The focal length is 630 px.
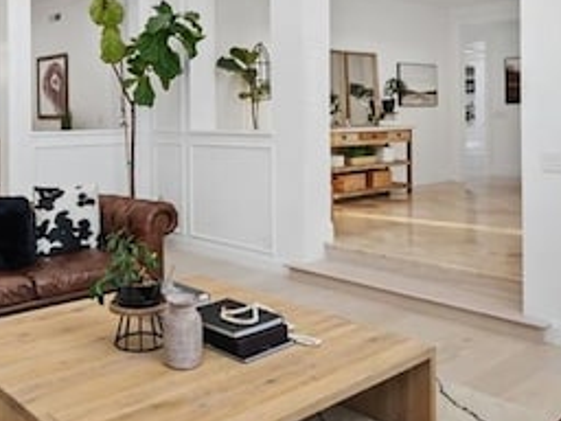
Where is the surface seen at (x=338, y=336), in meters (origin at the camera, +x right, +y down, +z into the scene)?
(0.21, 0.47, 2.56)

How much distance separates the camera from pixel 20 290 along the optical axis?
10.9 ft

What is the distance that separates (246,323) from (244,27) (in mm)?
4887

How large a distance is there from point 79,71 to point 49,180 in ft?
6.75

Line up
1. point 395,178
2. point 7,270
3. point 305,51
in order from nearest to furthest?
point 7,270, point 305,51, point 395,178

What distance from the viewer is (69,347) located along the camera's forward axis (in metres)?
2.32

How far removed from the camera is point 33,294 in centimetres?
338

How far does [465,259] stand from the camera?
4757 millimetres

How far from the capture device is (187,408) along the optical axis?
193 cm

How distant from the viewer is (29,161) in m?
5.46

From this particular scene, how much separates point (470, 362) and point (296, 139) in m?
2.11

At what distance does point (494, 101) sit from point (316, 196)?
6.32 meters

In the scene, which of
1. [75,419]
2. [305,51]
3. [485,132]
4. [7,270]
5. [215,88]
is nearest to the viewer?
[75,419]

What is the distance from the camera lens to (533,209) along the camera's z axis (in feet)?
12.3

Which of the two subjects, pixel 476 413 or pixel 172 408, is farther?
pixel 476 413

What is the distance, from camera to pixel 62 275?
3.49 m

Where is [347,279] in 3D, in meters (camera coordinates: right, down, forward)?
(0.44, 0.46, 4.63)

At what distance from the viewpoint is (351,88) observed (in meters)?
8.19

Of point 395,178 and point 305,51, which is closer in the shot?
point 305,51

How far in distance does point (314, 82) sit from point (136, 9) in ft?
7.54

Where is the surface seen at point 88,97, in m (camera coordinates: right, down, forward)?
(-2.25, -1.32, 7.11)

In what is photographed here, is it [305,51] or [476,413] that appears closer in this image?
[476,413]

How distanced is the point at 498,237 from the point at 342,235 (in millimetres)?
1269
